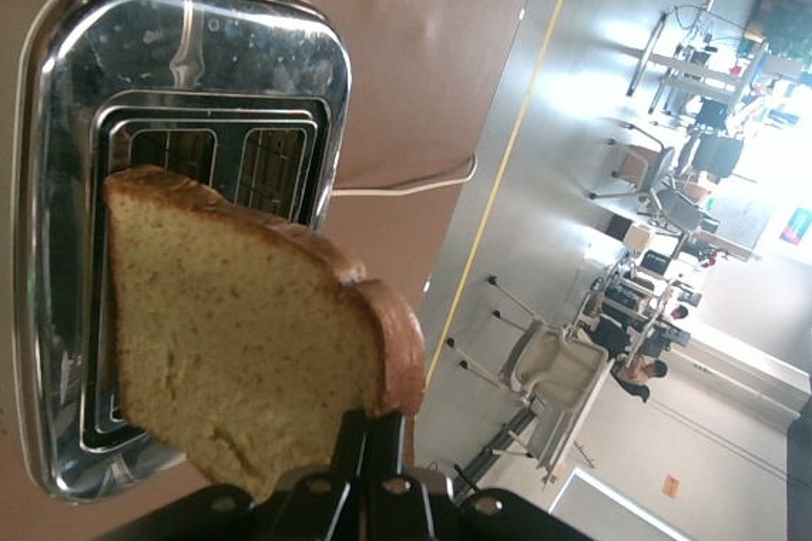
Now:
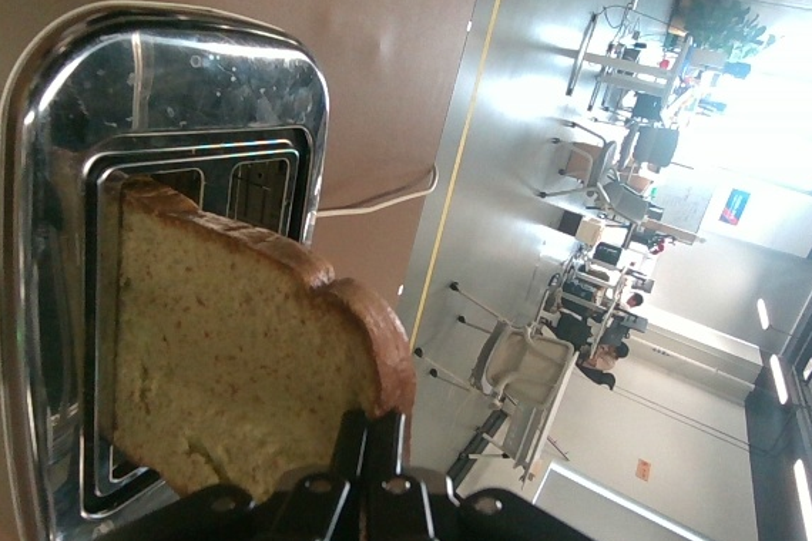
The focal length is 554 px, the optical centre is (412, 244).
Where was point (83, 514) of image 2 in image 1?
[82, 447]
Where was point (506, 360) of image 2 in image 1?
[537, 360]
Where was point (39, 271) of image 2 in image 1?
[50, 214]
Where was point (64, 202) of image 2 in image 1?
[77, 150]
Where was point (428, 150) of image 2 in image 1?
[468, 138]
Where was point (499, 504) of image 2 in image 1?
on the gripper
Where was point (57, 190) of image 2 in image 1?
[71, 137]
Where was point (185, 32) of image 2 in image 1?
out of view
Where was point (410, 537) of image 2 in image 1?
on the gripper
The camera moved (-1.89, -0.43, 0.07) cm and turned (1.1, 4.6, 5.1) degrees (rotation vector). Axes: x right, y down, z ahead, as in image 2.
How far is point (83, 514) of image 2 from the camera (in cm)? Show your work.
Match in image 1: (82, 447)
Lens distortion: small
With the camera's turn undone = (82, 447) rotated by (-1.1, -4.6, -5.1) degrees = (37, 503)
Disparity in x = 37 - 83 = -46 px
Pixels from centre = 37 - 412 = -375 px
Depth = (focal length * move right - pixels from centre * move ahead) / disparity = (554 * (-1.89) - (-375) * 0.07) / (-46) = (-1047.06 - (-26.25)) / (-46) = -1020.81 / (-46) = 22.2 cm
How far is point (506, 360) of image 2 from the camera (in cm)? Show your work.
Match in image 1: (537, 360)
Lens distortion: small
With the camera's turn undone = (537, 360) rotated by (-1.1, -4.6, -5.1) degrees = (502, 360)
Disparity in x = 502 - 506 = -4 px, too small to triangulate
Depth: about 325.5 cm
